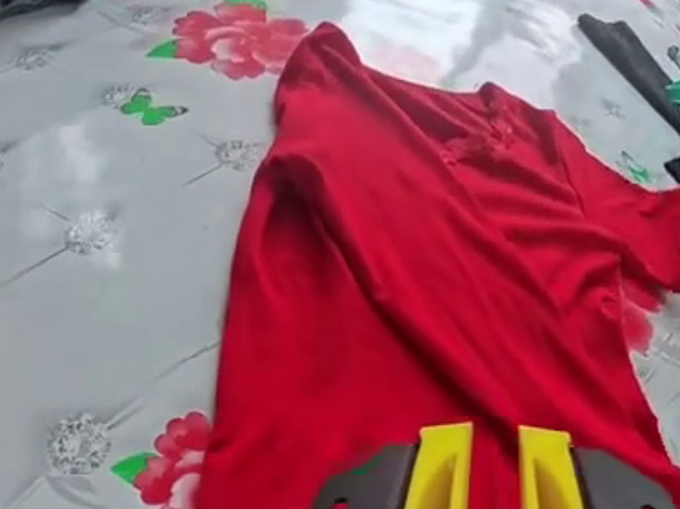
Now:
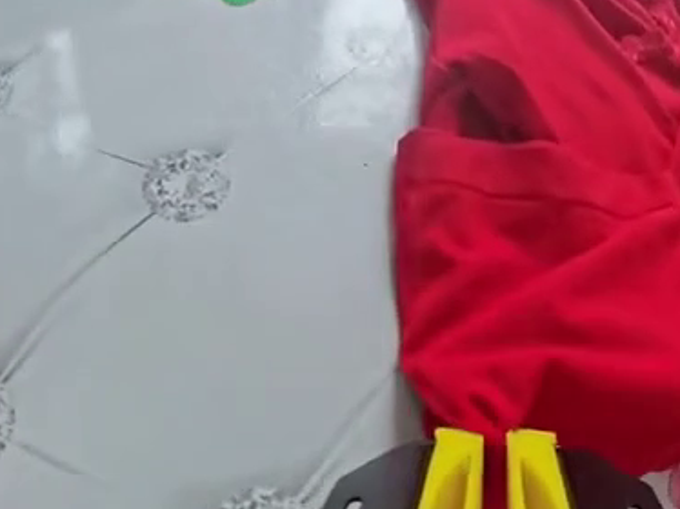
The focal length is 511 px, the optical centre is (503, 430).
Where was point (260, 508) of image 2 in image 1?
[83, 427]
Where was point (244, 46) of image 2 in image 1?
[148, 151]
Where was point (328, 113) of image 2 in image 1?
[189, 196]
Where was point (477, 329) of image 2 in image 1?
[251, 332]
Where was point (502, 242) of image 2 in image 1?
[289, 280]
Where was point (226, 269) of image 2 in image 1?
[101, 284]
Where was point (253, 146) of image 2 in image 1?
[136, 214]
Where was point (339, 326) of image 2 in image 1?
[161, 324]
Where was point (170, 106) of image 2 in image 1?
[93, 186]
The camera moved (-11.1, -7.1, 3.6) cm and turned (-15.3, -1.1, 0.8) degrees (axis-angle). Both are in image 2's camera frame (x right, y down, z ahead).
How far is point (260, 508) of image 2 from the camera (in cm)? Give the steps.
In image 1: (83, 427)
Lens distortion: too large to triangulate
Estimated depth ≈ 14.3 cm
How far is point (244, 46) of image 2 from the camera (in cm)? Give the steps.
In image 1: (148, 151)
Lens distortion: too large to triangulate
Estimated depth ≈ 15.4 cm
